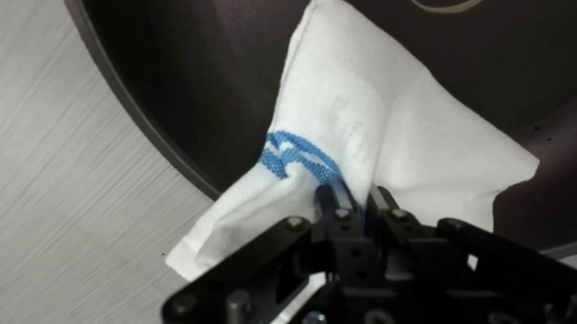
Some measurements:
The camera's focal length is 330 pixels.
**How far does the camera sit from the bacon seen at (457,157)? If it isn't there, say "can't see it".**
can't see it

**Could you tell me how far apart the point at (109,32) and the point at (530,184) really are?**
about 22.9 cm

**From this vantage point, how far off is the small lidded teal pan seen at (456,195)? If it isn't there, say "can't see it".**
can't see it

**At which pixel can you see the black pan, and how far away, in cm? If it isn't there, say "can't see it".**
(189,90), 17.4 cm

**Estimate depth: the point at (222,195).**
about 16.9 cm

